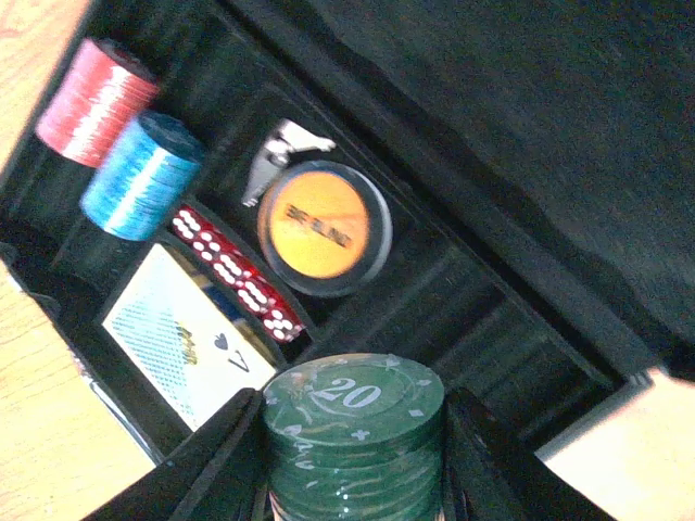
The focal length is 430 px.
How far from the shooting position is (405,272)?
0.617 feet

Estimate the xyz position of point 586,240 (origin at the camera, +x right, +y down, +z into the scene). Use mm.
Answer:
(81, -7, 143)

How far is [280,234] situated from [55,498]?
11.04 inches

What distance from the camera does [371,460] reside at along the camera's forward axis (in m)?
0.076

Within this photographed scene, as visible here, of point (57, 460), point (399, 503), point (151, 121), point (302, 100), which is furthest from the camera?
point (57, 460)

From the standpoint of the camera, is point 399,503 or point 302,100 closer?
point 399,503

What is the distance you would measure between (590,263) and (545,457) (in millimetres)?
80

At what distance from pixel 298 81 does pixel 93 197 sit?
0.384ft

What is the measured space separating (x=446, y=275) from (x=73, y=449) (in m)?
0.290

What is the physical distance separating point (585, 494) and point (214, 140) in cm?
24.7

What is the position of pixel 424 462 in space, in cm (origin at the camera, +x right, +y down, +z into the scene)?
(1.5, 3.9, 8.1)

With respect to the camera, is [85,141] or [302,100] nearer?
[302,100]

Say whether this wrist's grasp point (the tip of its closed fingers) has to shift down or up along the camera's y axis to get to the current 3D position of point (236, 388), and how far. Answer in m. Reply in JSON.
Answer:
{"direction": "down", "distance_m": 0.031}

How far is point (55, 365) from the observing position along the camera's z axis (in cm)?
29.2

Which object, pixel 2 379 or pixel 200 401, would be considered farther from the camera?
pixel 2 379

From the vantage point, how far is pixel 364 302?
0.193 meters

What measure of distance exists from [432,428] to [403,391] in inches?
0.45

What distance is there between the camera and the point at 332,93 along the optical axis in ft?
0.557

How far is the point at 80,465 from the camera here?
296 mm

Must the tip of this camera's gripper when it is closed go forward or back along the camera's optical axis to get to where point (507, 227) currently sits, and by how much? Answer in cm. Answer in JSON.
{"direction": "forward", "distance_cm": 5.8}

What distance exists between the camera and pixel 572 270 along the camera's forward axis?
0.148m

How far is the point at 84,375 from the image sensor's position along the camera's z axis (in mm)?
265

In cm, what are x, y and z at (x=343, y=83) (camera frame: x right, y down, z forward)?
(-0.2, -6.9, 16.6)

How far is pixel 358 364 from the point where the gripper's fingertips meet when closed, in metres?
0.013

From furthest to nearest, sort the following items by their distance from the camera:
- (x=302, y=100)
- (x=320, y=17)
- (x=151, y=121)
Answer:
(x=151, y=121) → (x=302, y=100) → (x=320, y=17)

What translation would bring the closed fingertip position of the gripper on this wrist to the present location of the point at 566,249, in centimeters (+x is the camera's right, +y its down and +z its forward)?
(7.5, -3.8, 5.2)

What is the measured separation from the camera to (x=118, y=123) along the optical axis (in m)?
0.211
